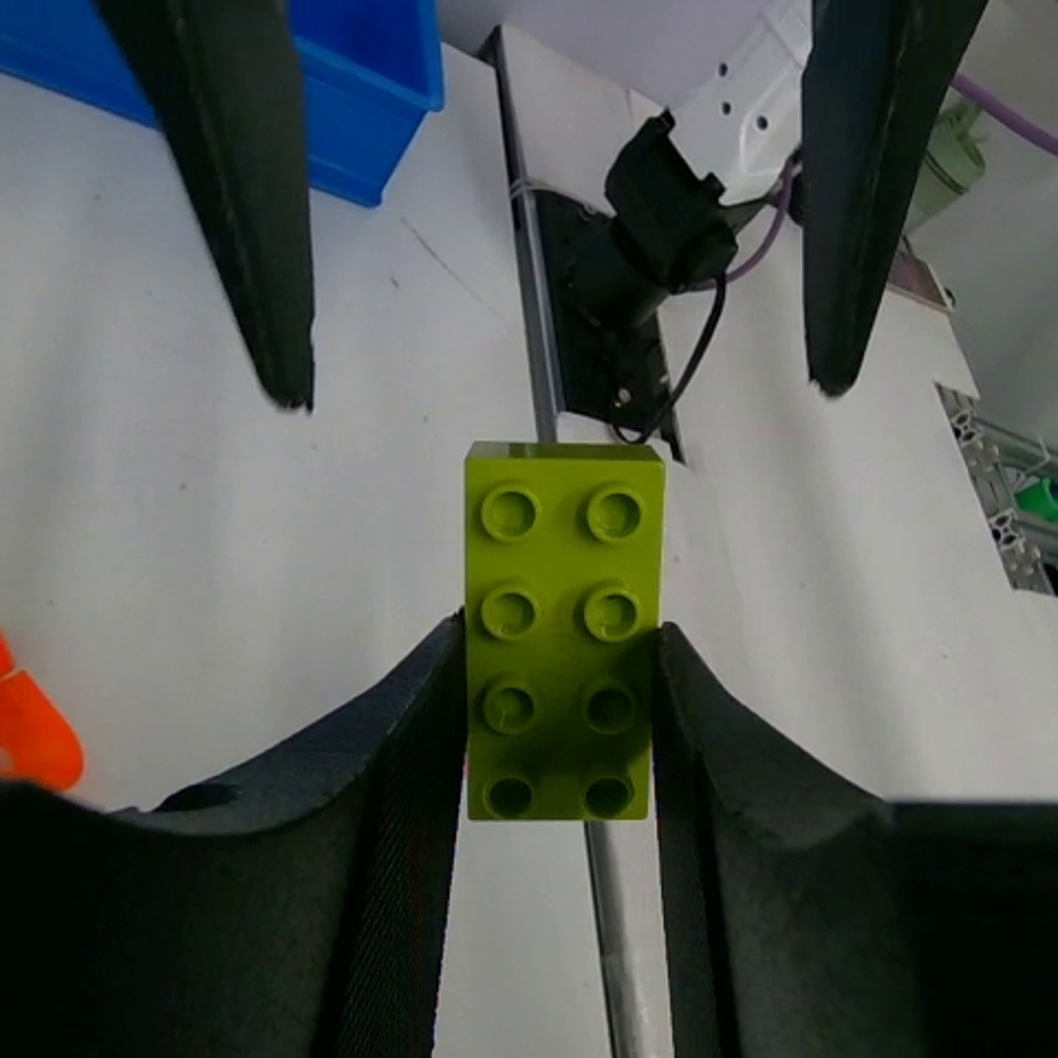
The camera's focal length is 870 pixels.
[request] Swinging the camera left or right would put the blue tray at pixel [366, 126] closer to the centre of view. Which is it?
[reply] left
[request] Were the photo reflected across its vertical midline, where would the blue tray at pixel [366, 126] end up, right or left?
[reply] right
